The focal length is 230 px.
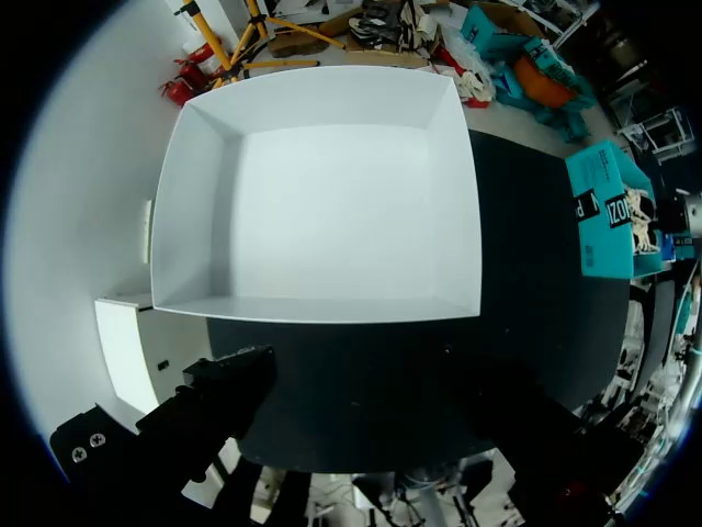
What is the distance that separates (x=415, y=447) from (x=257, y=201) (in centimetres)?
53.9

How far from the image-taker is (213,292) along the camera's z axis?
1.120ft

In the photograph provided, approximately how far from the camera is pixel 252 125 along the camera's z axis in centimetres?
31.7

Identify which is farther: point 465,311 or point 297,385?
point 297,385

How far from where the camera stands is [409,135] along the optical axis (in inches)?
13.49

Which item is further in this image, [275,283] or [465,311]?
[275,283]

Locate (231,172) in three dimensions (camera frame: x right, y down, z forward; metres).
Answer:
(-0.221, -0.170, 0.340)

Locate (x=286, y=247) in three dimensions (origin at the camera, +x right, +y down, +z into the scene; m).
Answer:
(-0.108, -0.033, 0.343)

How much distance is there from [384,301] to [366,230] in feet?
0.36

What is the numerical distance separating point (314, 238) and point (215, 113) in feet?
0.91

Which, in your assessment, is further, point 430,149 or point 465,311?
point 430,149

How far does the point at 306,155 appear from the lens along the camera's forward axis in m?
0.34

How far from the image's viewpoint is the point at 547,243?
346 millimetres

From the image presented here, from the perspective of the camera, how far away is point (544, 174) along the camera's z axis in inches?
13.53

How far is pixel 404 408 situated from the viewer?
1.140 feet

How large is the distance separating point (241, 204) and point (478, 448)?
2.267 feet

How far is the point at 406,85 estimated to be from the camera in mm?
236
